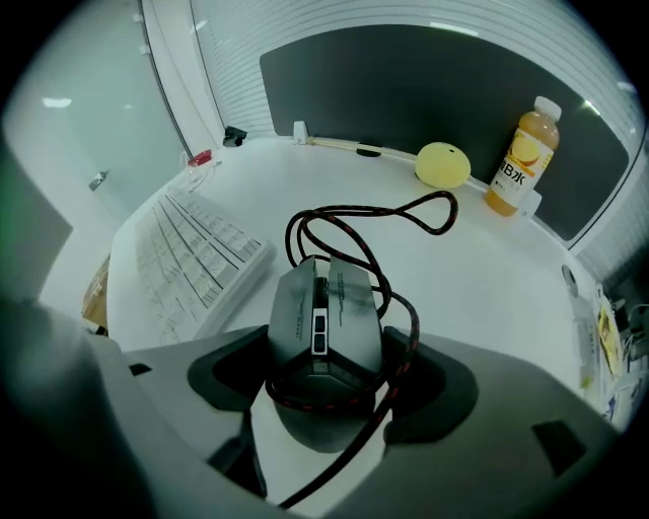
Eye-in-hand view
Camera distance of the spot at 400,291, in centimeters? 11.6 cm
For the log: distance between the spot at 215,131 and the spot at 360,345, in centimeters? 87.8 cm
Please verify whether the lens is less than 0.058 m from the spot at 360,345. no
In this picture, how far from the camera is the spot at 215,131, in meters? 0.476 m
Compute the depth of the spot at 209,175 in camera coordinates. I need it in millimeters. 299 mm
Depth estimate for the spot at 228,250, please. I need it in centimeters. 11.4 cm
